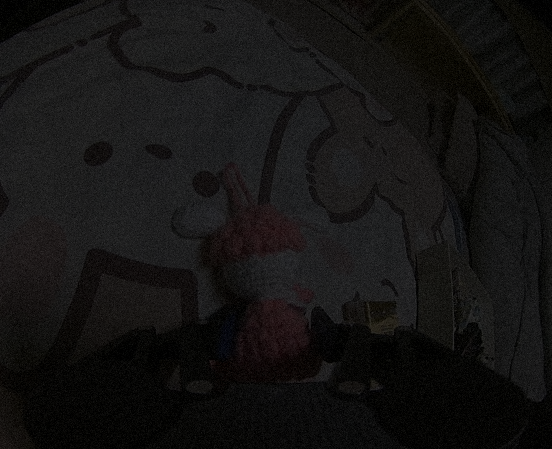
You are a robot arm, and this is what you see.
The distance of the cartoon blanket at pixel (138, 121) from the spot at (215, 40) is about 17.9 cm.
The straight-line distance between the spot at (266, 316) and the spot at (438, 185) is 47.9 cm.
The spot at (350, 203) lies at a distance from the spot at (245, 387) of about 22.7 cm.
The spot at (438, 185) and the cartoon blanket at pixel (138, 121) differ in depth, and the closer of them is the cartoon blanket at pixel (138, 121).
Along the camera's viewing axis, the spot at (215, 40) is 22.5 cm out.
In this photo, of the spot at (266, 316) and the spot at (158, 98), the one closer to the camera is the spot at (266, 316).
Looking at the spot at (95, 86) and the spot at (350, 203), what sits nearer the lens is the spot at (95, 86).
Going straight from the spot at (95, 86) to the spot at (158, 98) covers 5.5 cm.
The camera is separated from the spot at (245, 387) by 6.2 cm.
